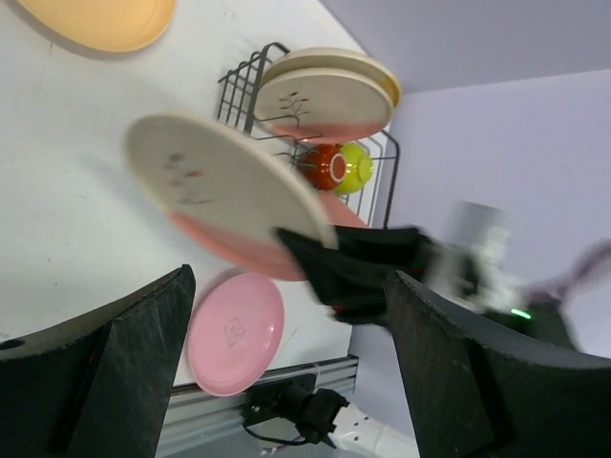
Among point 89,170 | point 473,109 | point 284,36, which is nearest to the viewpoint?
point 89,170

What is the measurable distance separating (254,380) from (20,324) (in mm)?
364

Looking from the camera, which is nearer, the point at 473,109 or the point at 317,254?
the point at 317,254

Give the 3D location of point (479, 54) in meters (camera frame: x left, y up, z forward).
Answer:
(-0.365, 0.368, 0.769)

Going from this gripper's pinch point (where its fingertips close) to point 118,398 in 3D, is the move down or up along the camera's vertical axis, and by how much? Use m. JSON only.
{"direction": "down", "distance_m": 0.023}

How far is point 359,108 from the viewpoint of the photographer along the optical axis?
21.29 inches

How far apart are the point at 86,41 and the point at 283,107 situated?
255 millimetres

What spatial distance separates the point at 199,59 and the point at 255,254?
0.305 meters

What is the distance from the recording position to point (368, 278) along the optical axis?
0.279m

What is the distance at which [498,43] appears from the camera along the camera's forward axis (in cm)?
72.5

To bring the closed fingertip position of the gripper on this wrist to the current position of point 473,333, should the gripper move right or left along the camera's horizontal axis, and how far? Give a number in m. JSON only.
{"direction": "right", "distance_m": 0.044}

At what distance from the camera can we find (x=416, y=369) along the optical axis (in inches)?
4.35

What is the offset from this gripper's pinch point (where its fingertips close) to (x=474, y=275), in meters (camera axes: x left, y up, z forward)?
(-0.110, -0.009, 0.078)

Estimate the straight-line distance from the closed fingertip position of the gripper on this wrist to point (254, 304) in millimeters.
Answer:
517

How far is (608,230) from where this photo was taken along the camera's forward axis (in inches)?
27.36

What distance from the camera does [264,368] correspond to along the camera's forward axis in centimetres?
65.4

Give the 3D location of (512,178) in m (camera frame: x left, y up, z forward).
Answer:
(-0.454, 0.115, 0.809)

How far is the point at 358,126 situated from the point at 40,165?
42.3cm

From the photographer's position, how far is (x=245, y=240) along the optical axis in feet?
1.229

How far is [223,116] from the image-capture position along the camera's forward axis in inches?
21.88

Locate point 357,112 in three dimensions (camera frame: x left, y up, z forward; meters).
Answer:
(-0.079, 0.176, 0.550)

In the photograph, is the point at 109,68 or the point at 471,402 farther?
the point at 109,68

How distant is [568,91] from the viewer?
769 mm

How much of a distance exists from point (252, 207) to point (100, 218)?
0.230 metres

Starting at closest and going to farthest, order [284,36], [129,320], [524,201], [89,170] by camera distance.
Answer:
[129,320], [89,170], [284,36], [524,201]

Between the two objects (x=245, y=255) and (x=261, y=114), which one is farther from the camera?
(x=261, y=114)

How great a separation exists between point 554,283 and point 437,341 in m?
0.795
